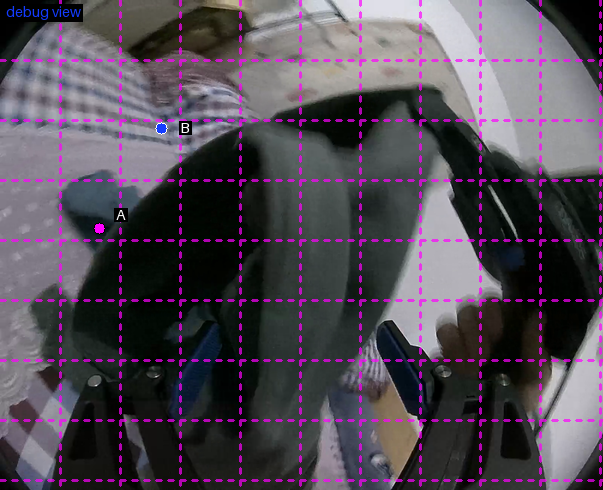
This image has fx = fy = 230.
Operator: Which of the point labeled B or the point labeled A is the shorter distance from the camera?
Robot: The point labeled A.
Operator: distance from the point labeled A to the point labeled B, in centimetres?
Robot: 42.4 cm.
